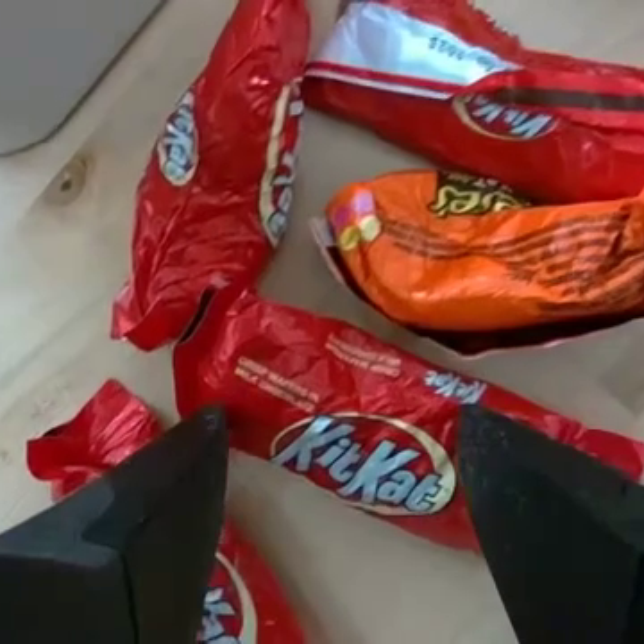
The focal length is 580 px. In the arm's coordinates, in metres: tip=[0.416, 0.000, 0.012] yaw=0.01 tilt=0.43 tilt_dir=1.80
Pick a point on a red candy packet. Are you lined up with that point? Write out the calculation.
Red candy packet: at (403, 421)
Going straight down, the gripper lands at: (344, 428)
Error right in the picture ≈ 0.011 m
Error up in the picture ≈ 0.001 m
Picture right, in the arm's axes = (cos(yaw), sin(yaw)) = (cos(0.01), sin(0.01)) = (1.000, 0.010)
Picture up, in the arm's axes = (-sin(yaw), cos(yaw)) = (-0.010, 1.000)
Move = error right · picture right + error up · picture up = 0.011 · (1.000, 0.010) + 0.001 · (-0.010, 1.000) = (0.011, 0.001) m
Target = tip + move = (0.416, 0.000) + (0.011, 0.001) = (0.427, 0.001) m
Length of the move = √(0.011² + 0.001²) = 0.011 m
Lined up (within 0.02 m)? 0.011 < 0.02, so yes
